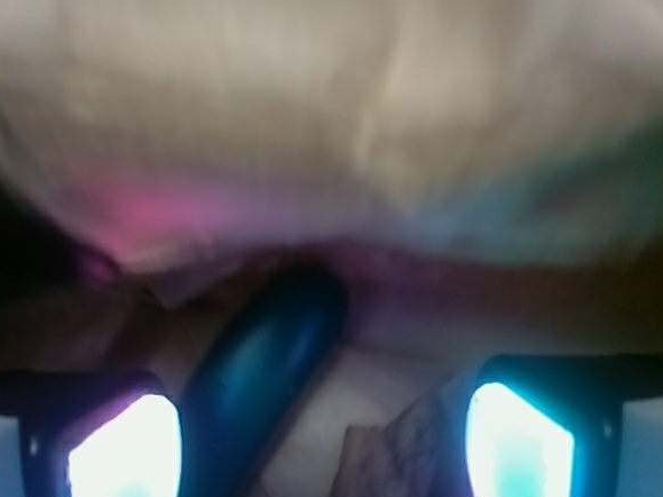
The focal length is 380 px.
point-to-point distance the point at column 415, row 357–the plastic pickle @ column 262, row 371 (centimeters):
4.1
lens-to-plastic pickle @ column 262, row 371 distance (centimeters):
9.0
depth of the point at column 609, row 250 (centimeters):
9.8
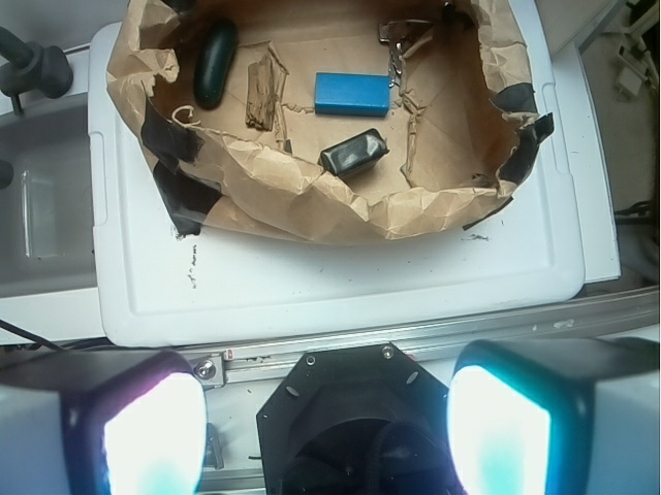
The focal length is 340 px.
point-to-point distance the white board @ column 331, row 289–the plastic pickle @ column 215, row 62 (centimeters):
21.3
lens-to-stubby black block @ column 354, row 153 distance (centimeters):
25.3
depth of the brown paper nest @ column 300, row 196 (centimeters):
17.4
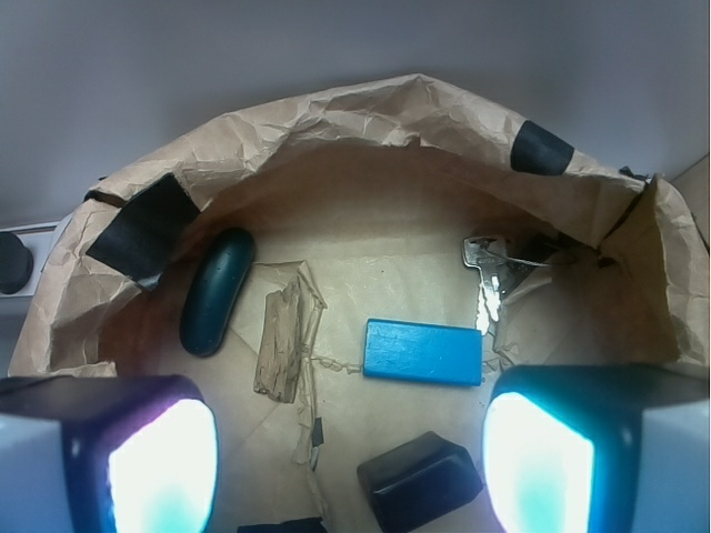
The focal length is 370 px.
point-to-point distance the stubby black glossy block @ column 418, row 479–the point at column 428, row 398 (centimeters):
5.1
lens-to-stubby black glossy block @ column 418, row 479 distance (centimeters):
15.6
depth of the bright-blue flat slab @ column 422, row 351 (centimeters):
19.4
